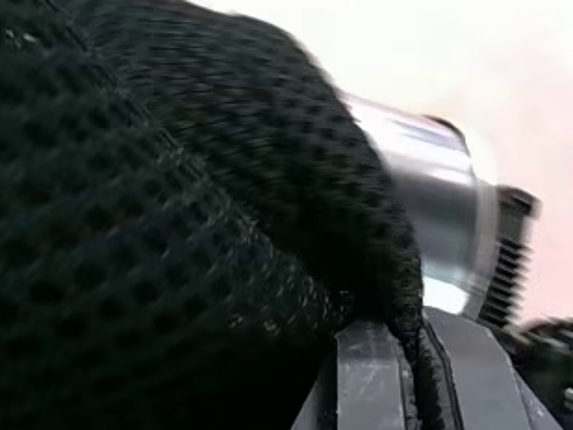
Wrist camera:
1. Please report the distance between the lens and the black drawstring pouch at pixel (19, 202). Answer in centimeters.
approximately 6 centimeters
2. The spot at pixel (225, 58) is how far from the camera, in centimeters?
approximately 10 centimeters
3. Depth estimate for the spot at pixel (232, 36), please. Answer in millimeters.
approximately 100 millimeters
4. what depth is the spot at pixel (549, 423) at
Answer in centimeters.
approximately 7 centimeters
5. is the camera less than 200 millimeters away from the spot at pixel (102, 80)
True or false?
true
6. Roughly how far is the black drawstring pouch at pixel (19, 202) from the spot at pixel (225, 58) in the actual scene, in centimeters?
approximately 4 centimeters
